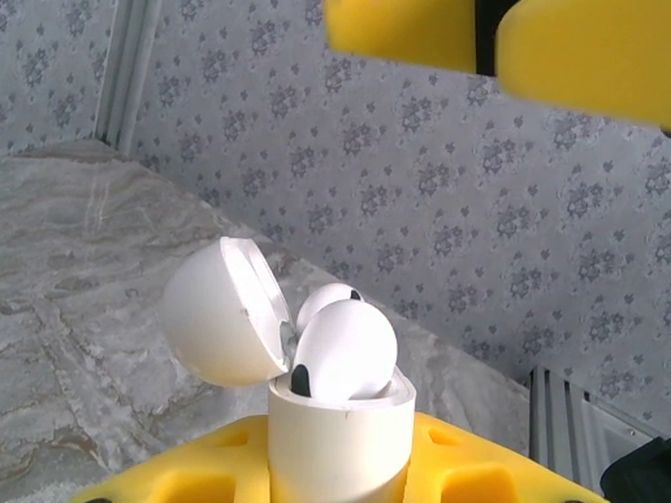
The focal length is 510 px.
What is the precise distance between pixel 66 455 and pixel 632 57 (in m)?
0.393

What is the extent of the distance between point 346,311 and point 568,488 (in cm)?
3.7

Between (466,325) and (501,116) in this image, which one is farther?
(466,325)

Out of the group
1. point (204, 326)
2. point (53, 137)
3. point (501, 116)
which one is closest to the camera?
point (204, 326)

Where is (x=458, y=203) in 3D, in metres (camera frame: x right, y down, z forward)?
(0.162, -0.063, 0.677)

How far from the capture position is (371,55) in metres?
0.159

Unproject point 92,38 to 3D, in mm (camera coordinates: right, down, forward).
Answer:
(-332, -292, 690)

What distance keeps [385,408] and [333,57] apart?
65.9cm

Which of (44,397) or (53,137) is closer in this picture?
(44,397)

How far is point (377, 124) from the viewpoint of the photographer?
0.676m

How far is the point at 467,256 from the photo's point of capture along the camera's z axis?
0.697m

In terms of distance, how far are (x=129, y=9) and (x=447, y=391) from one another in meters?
0.661

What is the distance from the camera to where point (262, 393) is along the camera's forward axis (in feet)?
1.534

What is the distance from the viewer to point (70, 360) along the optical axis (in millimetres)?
413

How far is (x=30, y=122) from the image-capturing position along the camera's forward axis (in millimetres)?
664

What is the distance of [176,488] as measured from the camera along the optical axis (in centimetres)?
6.7

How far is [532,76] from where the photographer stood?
95 mm

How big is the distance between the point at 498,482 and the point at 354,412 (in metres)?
0.024

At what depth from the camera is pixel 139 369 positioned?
43.4 cm

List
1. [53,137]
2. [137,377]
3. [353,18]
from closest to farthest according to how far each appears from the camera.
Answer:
[353,18], [137,377], [53,137]

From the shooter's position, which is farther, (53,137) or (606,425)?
(53,137)

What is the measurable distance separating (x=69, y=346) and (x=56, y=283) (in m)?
0.084

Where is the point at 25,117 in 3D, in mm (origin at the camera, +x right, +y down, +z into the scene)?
(-402, -174, 650)
